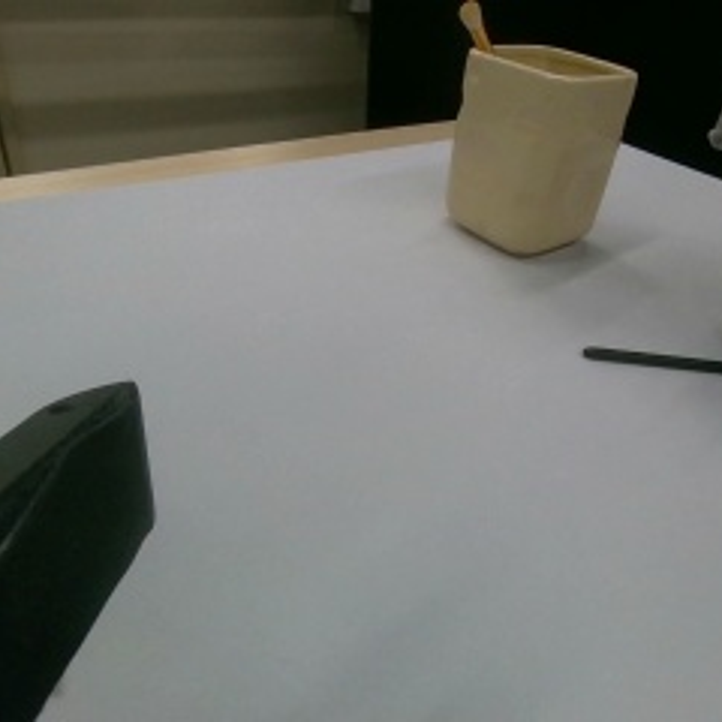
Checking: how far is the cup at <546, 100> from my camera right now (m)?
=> The depth is 0.356 metres.
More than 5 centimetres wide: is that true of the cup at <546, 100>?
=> Yes
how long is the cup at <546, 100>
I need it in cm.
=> Best guess, 14.0 centimetres.
